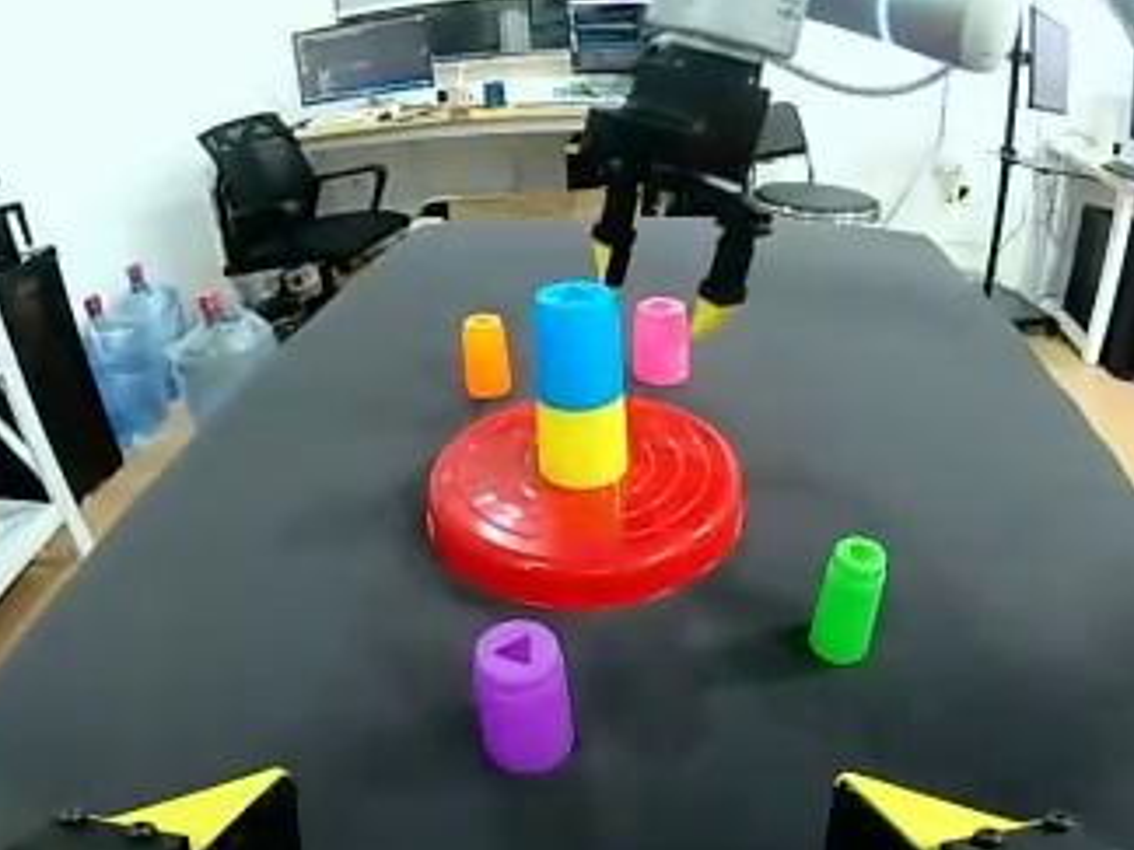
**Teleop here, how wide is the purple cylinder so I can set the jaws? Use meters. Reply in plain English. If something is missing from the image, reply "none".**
The purple cylinder is approximately 0.035 meters in width.

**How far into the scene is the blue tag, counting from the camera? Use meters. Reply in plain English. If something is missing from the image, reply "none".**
none

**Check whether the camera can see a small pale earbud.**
no

